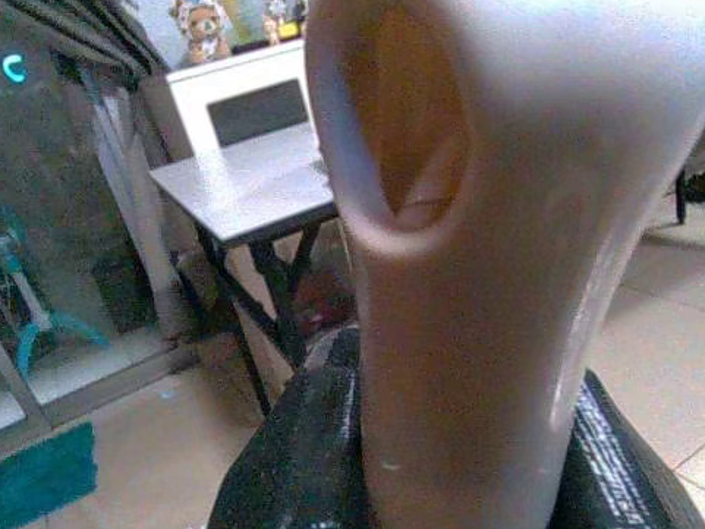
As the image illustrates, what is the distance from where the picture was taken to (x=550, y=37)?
6.3cm

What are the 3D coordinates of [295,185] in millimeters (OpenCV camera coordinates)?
(-88, -122, 943)

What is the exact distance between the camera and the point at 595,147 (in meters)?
0.066

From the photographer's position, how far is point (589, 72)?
0.063 m

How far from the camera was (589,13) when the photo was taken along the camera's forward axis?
62 millimetres

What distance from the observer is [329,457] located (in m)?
0.061

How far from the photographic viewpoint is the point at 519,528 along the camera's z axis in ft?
0.190

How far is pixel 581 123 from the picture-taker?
0.064m

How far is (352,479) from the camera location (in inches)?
2.38

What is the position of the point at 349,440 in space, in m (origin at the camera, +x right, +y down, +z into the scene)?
(0.000, 0.019, 0.063)

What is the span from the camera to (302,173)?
0.989 meters

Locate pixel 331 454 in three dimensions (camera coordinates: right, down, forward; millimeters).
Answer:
(-2, 20, 62)
